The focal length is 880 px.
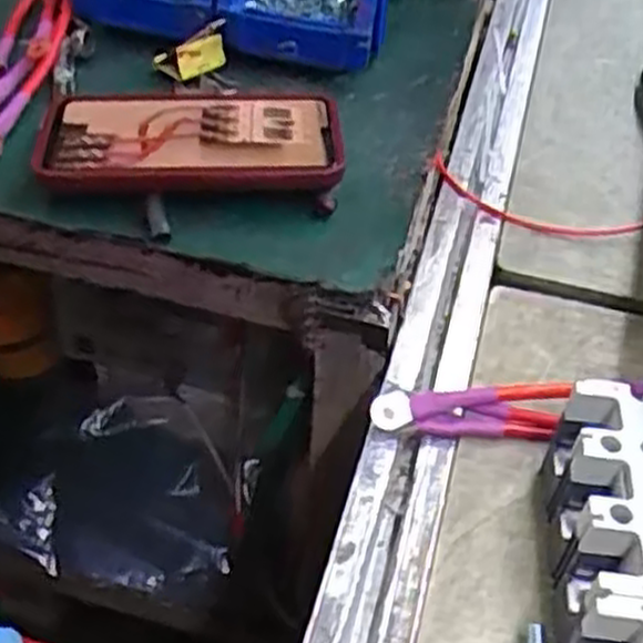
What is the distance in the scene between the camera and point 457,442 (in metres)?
0.406

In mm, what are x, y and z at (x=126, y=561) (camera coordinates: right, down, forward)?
(-169, 209, 766)

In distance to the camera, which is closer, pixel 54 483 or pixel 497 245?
pixel 497 245

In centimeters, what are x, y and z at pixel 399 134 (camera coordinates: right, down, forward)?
(4.6, -10.9, 51.7)

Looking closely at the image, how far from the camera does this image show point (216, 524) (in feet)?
2.596

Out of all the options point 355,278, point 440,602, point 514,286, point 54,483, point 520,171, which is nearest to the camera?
point 440,602

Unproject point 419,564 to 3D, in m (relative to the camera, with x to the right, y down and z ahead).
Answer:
(0.041, 0.102, 0.371)

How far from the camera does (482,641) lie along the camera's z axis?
0.345 m

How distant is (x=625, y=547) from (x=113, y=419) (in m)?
0.630

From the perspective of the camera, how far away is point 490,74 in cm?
60.0

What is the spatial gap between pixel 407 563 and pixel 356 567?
0.076ft

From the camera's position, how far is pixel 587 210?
519 mm

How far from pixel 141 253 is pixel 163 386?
42.0cm

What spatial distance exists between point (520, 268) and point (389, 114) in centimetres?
12.6

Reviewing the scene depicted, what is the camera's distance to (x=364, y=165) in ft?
1.648

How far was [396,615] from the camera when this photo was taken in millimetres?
359

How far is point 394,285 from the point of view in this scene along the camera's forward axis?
441 mm

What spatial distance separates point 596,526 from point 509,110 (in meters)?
0.328

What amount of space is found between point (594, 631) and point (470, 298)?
202mm

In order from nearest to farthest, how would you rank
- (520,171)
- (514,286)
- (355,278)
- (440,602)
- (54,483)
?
(440,602), (355,278), (514,286), (520,171), (54,483)

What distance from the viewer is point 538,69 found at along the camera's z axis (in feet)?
1.964

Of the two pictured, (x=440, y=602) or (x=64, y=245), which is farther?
(x=64, y=245)
